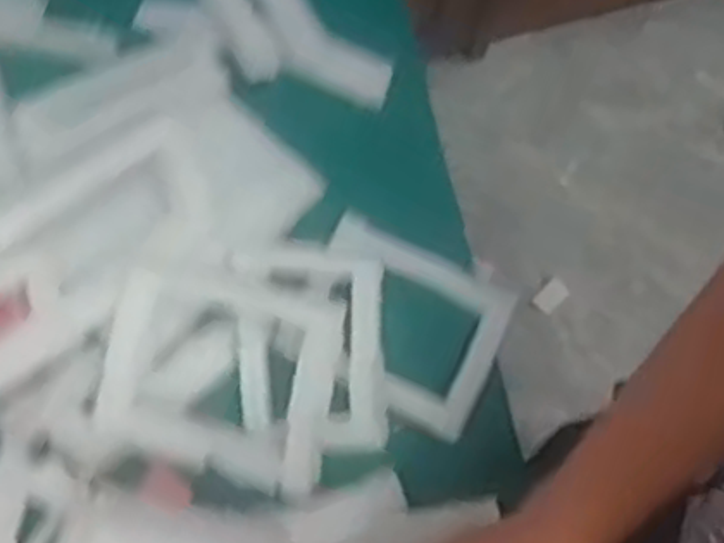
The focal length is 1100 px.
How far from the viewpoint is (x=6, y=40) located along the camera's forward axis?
0.75 metres

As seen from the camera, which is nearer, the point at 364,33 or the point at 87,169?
the point at 87,169

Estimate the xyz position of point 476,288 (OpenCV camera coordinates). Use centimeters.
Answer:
(7.2, 1.0, 70.8)

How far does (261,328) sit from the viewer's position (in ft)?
2.16

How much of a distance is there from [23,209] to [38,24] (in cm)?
16.6

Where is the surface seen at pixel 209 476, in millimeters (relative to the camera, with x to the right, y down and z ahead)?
(-90, 119, 646)

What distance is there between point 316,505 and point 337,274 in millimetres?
136

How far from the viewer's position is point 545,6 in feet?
5.14

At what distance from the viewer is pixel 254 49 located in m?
0.73

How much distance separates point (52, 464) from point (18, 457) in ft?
0.07

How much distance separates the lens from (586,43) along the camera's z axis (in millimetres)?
1585

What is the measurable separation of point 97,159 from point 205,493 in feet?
0.70

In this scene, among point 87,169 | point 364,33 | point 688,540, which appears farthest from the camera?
point 364,33

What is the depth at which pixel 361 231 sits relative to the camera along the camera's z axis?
714 mm

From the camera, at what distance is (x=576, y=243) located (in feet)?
5.06

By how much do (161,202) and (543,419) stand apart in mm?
965

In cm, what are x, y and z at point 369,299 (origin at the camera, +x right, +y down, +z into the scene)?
(0.4, 1.6, 67.3)

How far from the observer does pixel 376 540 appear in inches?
25.14

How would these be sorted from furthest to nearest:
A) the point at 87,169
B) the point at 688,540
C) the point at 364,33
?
the point at 364,33 > the point at 87,169 > the point at 688,540

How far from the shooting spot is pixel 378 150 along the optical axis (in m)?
0.73

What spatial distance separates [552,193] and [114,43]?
0.92m

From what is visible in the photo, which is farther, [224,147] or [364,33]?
[364,33]

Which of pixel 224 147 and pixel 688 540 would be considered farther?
pixel 224 147
